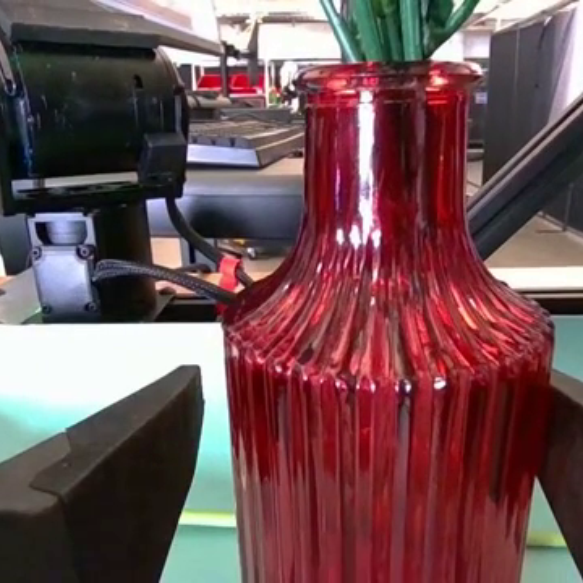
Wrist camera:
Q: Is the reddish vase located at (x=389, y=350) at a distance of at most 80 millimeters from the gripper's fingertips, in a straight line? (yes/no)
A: Yes
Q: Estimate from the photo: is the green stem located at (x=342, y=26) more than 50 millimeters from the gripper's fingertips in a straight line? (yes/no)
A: Yes
